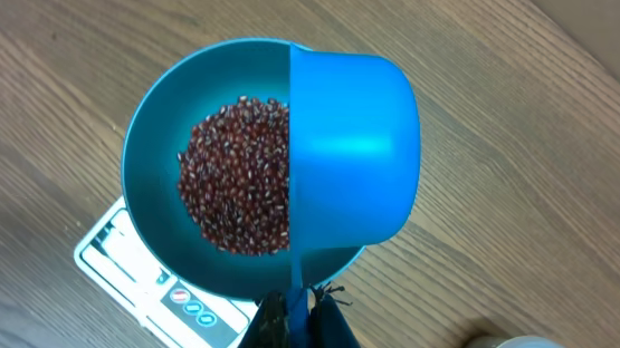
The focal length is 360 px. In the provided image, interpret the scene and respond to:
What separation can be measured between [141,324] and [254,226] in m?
0.138

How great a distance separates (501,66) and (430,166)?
5.11 inches

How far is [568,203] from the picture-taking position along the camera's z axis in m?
0.358

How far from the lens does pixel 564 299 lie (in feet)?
1.139

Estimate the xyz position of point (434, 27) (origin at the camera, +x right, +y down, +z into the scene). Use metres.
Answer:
(0.124, -0.147, 0.362)

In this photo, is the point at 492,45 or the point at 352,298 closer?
the point at 352,298

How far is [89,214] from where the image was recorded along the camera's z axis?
0.310 meters

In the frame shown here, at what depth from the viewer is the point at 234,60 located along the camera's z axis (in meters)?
0.250

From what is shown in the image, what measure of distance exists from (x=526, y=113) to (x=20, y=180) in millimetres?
474

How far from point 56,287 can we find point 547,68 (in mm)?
507

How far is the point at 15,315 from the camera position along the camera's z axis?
296 mm

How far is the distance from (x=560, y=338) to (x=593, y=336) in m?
0.035

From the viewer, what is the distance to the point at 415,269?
335mm

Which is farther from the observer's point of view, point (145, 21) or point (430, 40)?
point (430, 40)

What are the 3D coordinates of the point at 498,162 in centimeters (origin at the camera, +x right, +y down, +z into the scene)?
(18.5, -1.1, 35.5)

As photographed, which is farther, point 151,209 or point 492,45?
point 492,45

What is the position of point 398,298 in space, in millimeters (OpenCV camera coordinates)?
(81, 114, 330)

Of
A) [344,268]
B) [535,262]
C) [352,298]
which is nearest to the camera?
[344,268]

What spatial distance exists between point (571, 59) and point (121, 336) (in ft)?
1.668

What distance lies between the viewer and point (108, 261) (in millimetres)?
292

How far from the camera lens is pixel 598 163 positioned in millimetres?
366

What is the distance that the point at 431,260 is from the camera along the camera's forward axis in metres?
0.337

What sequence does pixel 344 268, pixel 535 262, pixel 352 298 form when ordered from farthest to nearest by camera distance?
pixel 535 262
pixel 352 298
pixel 344 268
